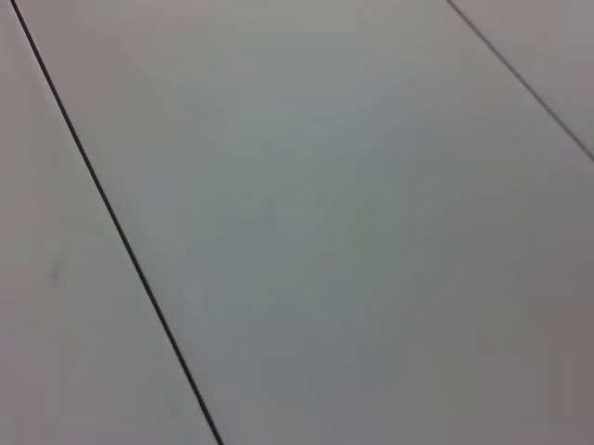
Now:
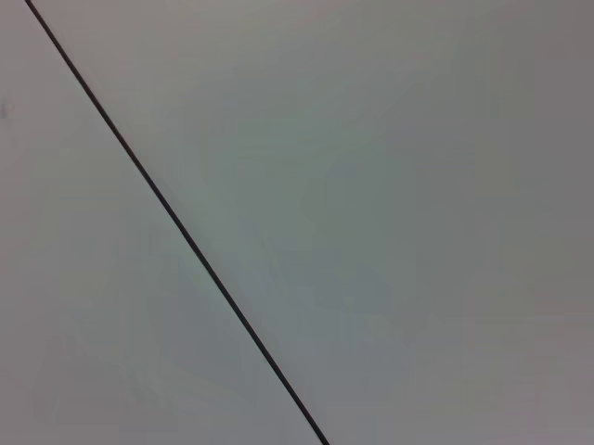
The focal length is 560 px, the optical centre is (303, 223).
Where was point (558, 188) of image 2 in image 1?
[553, 401]
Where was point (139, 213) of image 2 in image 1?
[160, 380]
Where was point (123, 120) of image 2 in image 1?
[161, 290]
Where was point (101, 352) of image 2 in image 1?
out of view
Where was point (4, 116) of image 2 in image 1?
[54, 276]
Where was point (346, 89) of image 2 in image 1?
[363, 285]
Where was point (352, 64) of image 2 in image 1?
[369, 264]
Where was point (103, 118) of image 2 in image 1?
[143, 287]
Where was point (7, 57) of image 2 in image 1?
[69, 224]
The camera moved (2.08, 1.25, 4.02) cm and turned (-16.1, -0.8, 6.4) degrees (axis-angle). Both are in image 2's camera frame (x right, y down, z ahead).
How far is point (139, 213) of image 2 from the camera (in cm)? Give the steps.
Same point in image 1: (160, 380)
Lens distortion: small
With the camera's turn undone = (160, 380) rotated by (16.1, 0.8, -6.4) degrees = (183, 232)
Shift in x = 183 − 139 = 44 px
Pixels from centre = 183 − 303 = -120 px
Depth = (focal length × move right − pixels from centre × move ahead) / shift = (560 × 2.08 − (-120) × 4.02) / 44 = (1164.8 − (-482.4)) / 44 = 1647.2 / 44 = 37.4 cm
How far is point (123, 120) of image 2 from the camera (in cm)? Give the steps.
Same point in image 1: (161, 290)
Lens distortion: small
With the camera's turn undone = (161, 290) rotated by (16.1, 0.8, -6.4) degrees = (169, 147)
Shift in x = 169 − 123 = 46 px
Pixels from centre = 169 − 303 = -134 px
Depth = (focal length × move right − pixels from centre × move ahead) / shift = (560 × 2.08 − (-134) × 4.02) / 46 = (1164.8 − (-538.68)) / 46 = 1703.48 / 46 = 37.0 cm
